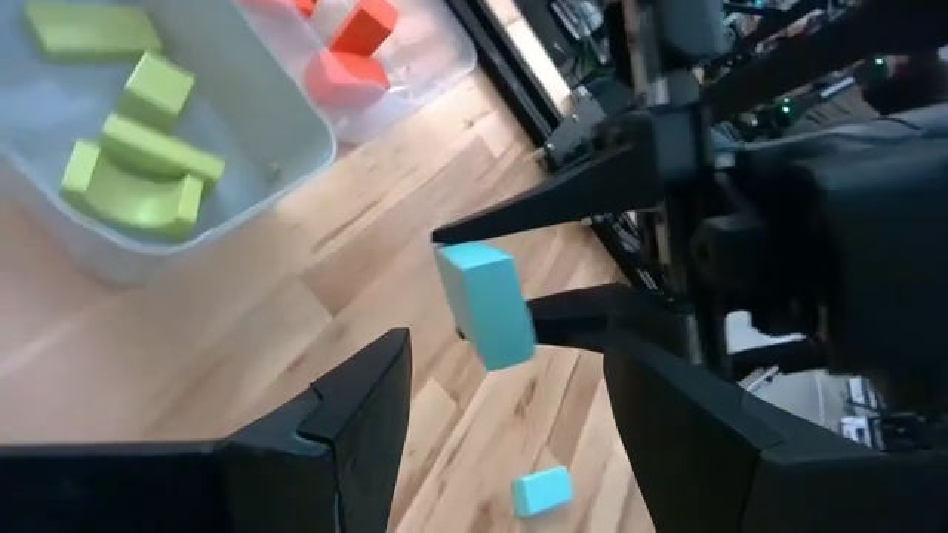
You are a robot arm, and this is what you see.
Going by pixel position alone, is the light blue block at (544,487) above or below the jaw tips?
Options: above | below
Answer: below
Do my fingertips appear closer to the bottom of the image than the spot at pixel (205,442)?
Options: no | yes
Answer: no
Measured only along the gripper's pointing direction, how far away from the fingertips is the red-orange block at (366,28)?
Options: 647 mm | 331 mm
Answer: 331 mm
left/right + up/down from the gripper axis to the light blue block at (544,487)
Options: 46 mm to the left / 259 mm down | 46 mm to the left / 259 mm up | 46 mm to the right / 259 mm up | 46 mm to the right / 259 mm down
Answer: 46 mm to the right / 259 mm down
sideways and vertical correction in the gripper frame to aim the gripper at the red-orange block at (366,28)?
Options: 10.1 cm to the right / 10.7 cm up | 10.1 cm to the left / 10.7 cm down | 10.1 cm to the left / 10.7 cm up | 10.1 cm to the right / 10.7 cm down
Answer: 10.1 cm to the left / 10.7 cm up
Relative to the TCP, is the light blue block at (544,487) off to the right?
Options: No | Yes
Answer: Yes
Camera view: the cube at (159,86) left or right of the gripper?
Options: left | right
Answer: left
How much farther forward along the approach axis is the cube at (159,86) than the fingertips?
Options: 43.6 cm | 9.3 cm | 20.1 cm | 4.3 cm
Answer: 20.1 cm
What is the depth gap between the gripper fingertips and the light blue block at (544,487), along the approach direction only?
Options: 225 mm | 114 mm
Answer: 225 mm
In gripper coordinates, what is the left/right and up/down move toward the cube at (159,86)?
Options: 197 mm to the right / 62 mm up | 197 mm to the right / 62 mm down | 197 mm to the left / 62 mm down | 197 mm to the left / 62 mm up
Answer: 197 mm to the left / 62 mm up
